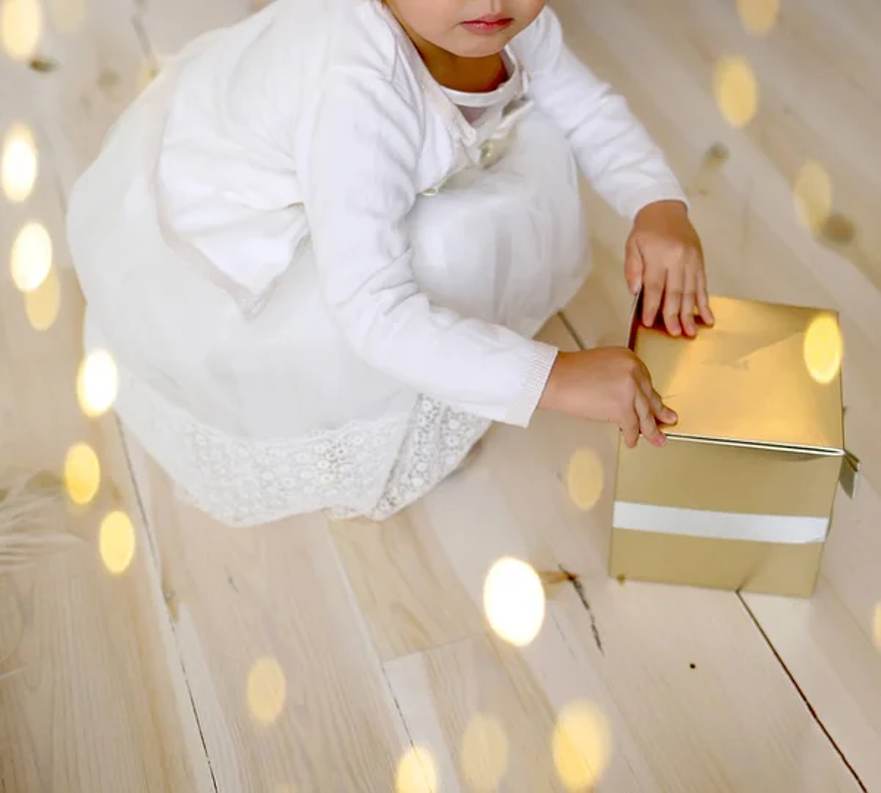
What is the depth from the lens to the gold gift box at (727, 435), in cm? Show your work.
Edges: (722, 296), (722, 590)
Real span across the line of sight: about 23.3 cm
Apparent span = 590 - 296 = 294 px
Focal length: about 1110 px
Distance = focal length * real span / apparent span = 1110 * 23.3 / 294 = 88.0 cm
